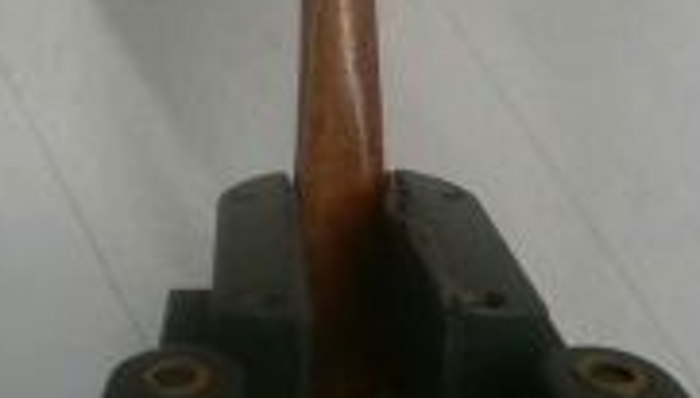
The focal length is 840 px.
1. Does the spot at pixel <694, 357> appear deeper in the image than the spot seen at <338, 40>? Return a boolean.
true
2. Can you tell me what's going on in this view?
A long, shiny brown piece that looks like wood sits between the dark jaws of a gripper. Behind it is a pale grey surface crossed by thin dark lines, and the whole picture is a little blurry.
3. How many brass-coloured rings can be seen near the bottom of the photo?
There are two brass-coloured rings.
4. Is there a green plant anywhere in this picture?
No, there isn't one.
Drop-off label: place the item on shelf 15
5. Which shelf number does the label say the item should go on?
The label says shelf 15.
